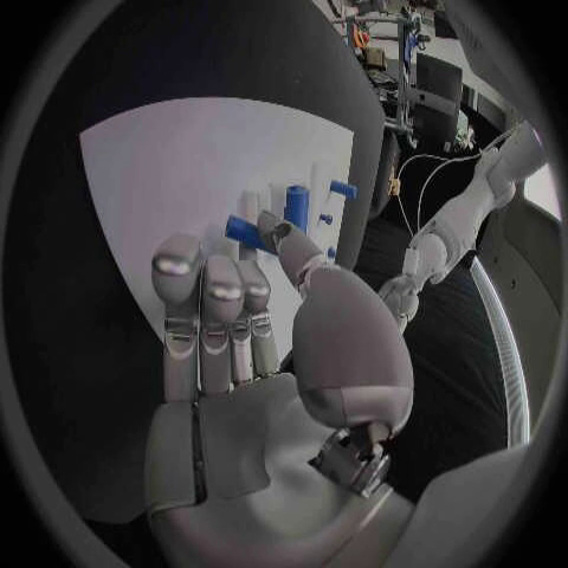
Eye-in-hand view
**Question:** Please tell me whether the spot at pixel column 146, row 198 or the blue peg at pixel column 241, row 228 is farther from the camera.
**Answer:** For the spot at pixel column 146, row 198 versus the blue peg at pixel column 241, row 228, the deeper object is the blue peg at pixel column 241, row 228.

